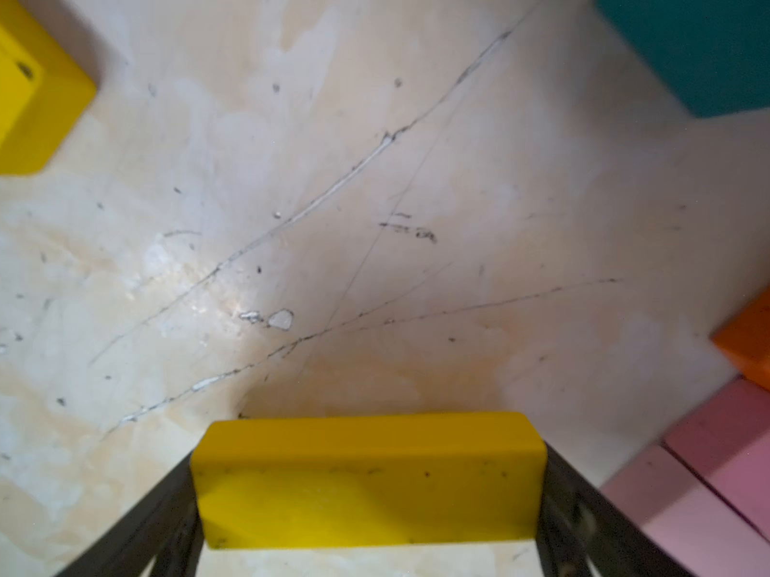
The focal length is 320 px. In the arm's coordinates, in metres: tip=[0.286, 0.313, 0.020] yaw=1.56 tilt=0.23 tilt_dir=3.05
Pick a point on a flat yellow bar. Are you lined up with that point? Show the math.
Flat yellow bar: pixel (368, 499)
Going straight down, the gripper lands at: (360, 469)
Gap right in the picture ≈ 0.002 m
Gap up in the picture ≈ 0.001 m
Picture right, in the arm's axes = (cos(yaw), sin(yaw)) = (cos(1.56), sin(1.56)) = (0.011, 1.000)
Picture up, in the arm's axes = (-sin(yaw), cos(yaw)) = (-1.000, 0.011)
Move = gap right · picture right + gap up · picture up = 0.002 · (0.011, 1.000) + 0.001 · (-1.000, 0.011) = (-0.001, 0.002) m
Goal = tip + move = (0.286, 0.313) + (-0.001, 0.002) = (0.285, 0.315) m
Distance to move = √((-0.001)² + 0.002²) = 0.002 m
Lined up (within 0.02 m)? 0.002 < 0.02, so yes
